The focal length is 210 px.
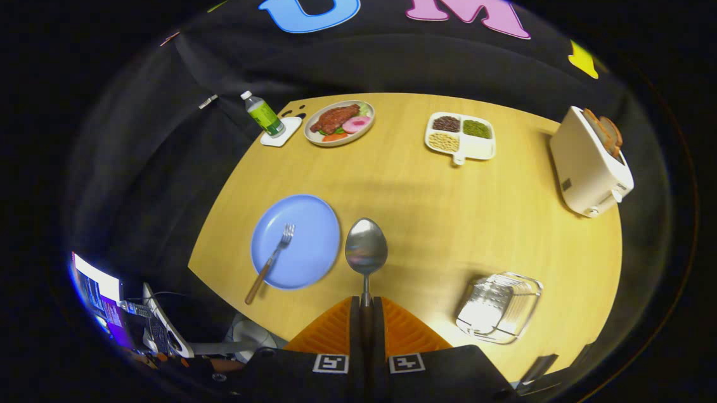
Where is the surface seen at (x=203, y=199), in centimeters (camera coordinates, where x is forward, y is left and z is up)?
(84.3, 78.3, 3.4)

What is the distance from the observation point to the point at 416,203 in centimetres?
36.9

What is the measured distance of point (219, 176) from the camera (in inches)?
35.66

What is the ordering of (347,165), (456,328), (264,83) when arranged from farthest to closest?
1. (264,83)
2. (347,165)
3. (456,328)

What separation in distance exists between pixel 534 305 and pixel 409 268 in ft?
0.77

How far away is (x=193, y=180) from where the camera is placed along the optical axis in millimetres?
781

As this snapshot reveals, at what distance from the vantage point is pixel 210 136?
808 millimetres

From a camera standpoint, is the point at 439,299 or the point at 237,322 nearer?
the point at 439,299

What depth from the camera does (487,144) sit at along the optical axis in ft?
1.27

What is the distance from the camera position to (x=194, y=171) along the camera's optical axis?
77.6 centimetres

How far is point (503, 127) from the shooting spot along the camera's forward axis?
1.374 feet

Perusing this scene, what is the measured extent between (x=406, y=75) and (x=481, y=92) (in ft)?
0.85

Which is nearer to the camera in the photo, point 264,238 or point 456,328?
point 456,328

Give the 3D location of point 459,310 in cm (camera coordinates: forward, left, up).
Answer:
(24.5, -15.2, -18.7)

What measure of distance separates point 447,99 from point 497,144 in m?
0.27

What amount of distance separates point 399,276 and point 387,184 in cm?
20.6

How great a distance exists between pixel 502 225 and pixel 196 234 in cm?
119.4

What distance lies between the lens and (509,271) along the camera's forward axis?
0.25 metres

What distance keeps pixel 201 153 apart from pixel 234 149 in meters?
0.20

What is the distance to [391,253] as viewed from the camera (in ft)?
1.08

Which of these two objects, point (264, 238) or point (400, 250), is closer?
point (400, 250)

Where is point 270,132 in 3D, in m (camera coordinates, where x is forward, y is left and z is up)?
(0.617, 0.293, 0.267)

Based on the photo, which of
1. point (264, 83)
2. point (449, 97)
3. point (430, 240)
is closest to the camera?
point (430, 240)
